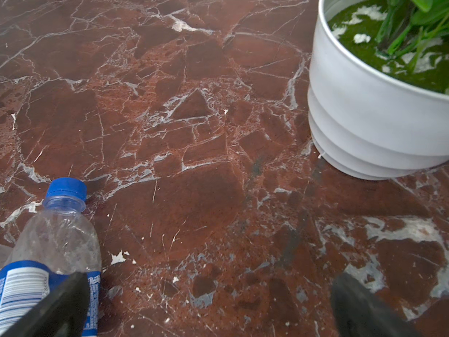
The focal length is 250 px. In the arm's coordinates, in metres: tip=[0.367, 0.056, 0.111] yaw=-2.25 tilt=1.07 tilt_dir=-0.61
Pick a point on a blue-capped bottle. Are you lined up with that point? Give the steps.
Blue-capped bottle: pixel (56, 248)
Where the gripper would land if lowered straight down: (222, 302)
Error right in the picture ≈ -0.113 m
Error up in the picture ≈ 0.031 m
Picture right, in the arm's axes = (cos(yaw), sin(yaw)) = (cos(-2.25), sin(-2.25)) = (-0.628, -0.778)
Picture up, in the arm's axes = (-sin(yaw), cos(yaw)) = (0.778, -0.628)
Move = error right × picture right + error up × picture up = -0.113 × (-0.628, -0.778) + 0.031 × (0.778, -0.628) = (0.095, 0.068) m
New position = tip + move = (0.367, 0.056) + (0.095, 0.068) = (0.462, 0.124) m
Length of the move = √(0.095² + 0.068²) = 0.117 m
Lined up (within 0.02 m)? 0.117 ≥ 0.02, so no
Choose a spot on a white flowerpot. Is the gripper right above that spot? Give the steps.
White flowerpot: pixel (389, 128)
Where the gripper would land if lowered straight down: (222, 302)
Error right in the picture ≈ 0.101 m
Error up in the picture ≈ 0.070 m
Picture right, in the arm's axes = (cos(yaw), sin(yaw)) = (cos(-2.25), sin(-2.25)) = (-0.628, -0.778)
Picture up, in the arm's axes = (-sin(yaw), cos(yaw)) = (0.778, -0.628)
Move = error right × picture right + error up × picture up = 0.101 × (-0.628, -0.778) + 0.070 × (0.778, -0.628) = (-0.009, -0.123) m
New position = tip + move = (0.367, 0.056) + (-0.009, -0.123) = (0.358, -0.067) m
Length of the move = √((-0.009)² + (-0.123)²) = 0.123 m
Lined up (within 0.02 m)? 0.123 ≥ 0.02, so no
